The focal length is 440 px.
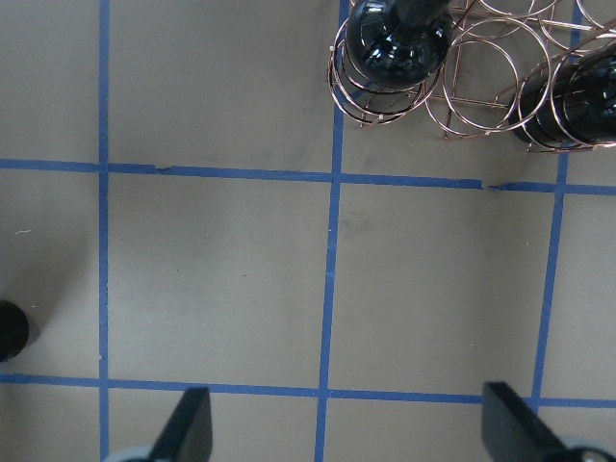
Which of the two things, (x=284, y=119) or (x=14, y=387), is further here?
(x=14, y=387)

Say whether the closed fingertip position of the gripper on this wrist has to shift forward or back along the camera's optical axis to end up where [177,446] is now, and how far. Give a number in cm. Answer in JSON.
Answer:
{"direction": "back", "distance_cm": 4.9}

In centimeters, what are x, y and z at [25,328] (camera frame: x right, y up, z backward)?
(-30.8, -10.8, -47.4)

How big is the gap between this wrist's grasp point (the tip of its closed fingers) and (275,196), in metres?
0.33

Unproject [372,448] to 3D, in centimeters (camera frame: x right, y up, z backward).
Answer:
(6.6, -25.0, -50.5)

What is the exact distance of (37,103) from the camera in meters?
0.46

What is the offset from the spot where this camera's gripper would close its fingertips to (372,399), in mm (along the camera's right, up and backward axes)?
(55, -133, -338)

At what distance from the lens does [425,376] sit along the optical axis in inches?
19.48

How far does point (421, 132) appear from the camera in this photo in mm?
462

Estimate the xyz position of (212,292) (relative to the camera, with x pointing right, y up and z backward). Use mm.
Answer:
(-110, -70, -483)

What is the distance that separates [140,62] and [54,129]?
0.376 ft

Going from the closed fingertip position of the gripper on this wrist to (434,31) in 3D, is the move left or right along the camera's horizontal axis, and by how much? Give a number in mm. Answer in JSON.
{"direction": "right", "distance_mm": 66}

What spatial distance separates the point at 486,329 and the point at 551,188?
16.7cm

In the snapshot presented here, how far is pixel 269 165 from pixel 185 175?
0.292 ft

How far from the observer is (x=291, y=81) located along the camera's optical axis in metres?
0.46

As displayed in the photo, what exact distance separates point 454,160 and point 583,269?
0.19m

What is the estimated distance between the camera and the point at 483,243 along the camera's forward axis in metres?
0.48

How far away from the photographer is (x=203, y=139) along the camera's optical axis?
46.3 cm

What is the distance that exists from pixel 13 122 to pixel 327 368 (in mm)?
423

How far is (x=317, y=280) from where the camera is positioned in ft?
1.58

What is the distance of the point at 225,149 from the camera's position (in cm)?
46.5

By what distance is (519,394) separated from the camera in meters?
0.50

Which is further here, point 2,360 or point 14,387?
point 14,387

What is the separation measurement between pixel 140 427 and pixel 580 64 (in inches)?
22.03
